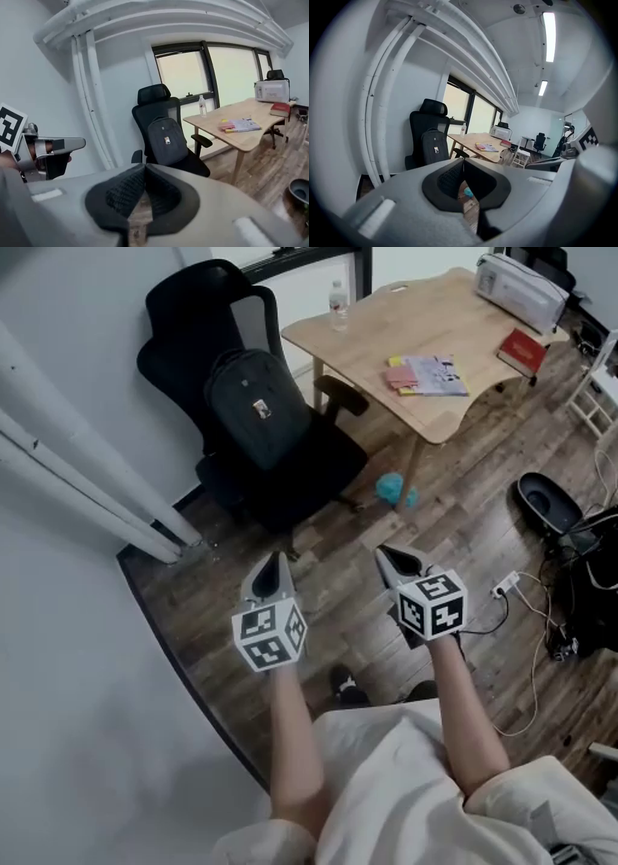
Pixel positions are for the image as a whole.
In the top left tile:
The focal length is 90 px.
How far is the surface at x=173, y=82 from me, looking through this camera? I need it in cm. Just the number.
134.3
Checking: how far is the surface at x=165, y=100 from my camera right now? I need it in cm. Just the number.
101.1
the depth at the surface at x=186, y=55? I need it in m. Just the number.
1.250
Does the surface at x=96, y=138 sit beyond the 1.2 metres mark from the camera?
Nope
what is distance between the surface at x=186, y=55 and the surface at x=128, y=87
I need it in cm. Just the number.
108.3
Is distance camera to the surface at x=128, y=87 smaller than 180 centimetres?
Yep
